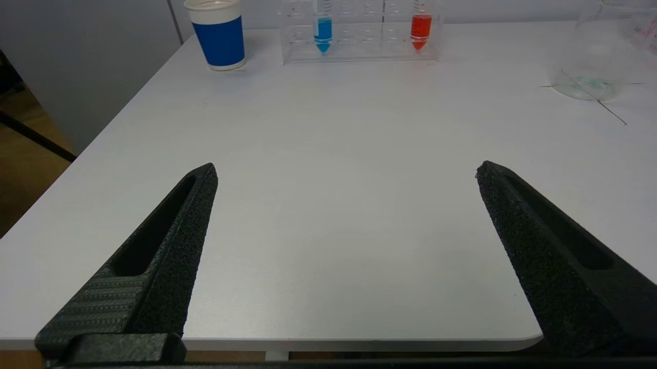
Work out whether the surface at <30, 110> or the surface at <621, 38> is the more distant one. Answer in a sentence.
My answer is the surface at <30, 110>.
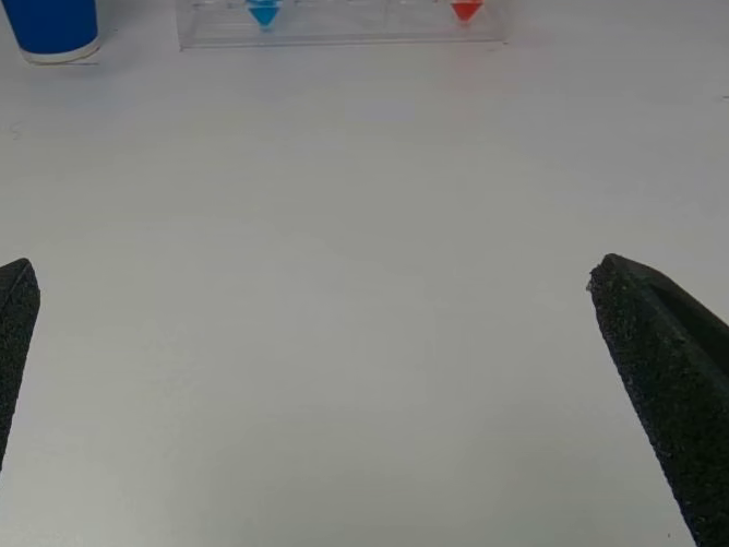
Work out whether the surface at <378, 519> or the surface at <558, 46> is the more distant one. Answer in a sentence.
My answer is the surface at <558, 46>.
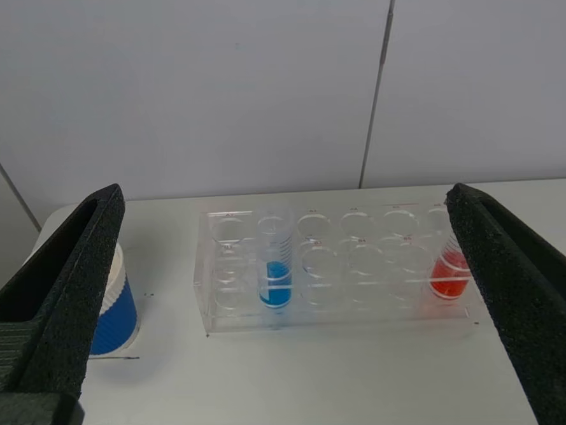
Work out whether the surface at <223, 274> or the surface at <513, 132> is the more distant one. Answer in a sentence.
My answer is the surface at <513, 132>.
